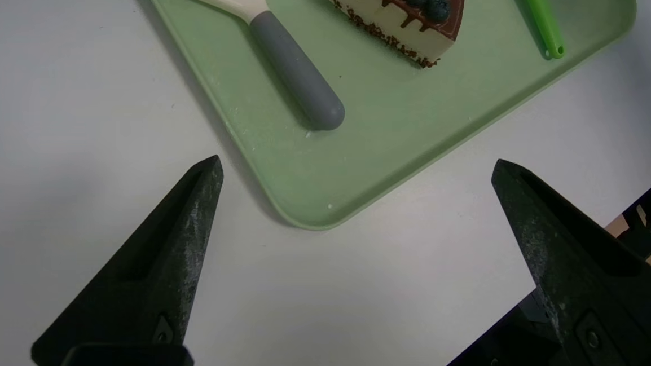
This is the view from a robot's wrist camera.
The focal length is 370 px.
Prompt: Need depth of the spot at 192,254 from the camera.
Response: 9.4 cm

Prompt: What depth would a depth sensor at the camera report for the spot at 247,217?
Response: 23.8 cm

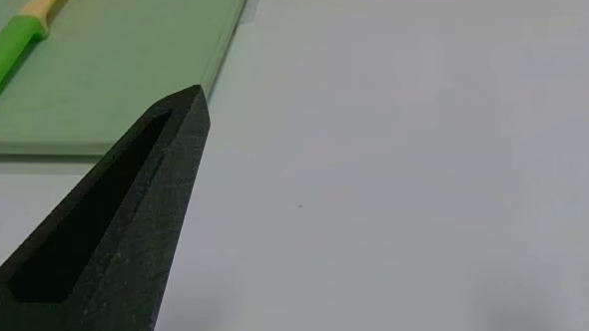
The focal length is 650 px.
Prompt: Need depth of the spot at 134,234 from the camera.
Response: 9.1 cm

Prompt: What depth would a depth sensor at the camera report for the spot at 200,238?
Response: 24.5 cm

